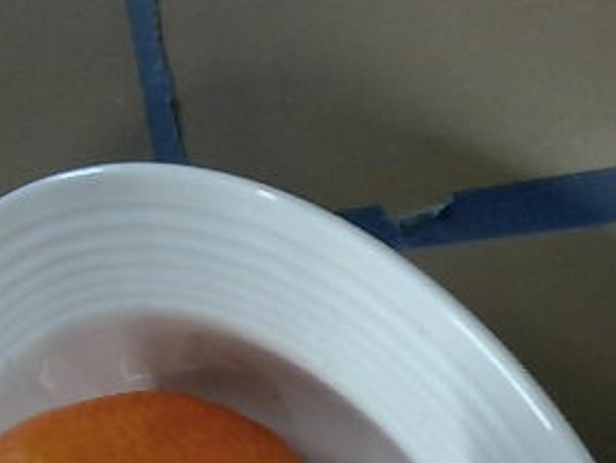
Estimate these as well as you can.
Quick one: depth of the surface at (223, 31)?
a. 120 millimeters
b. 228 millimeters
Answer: b
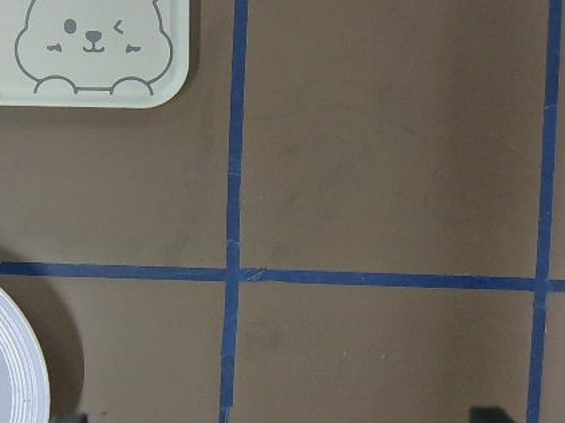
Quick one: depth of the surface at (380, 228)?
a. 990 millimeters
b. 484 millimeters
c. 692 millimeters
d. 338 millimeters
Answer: b
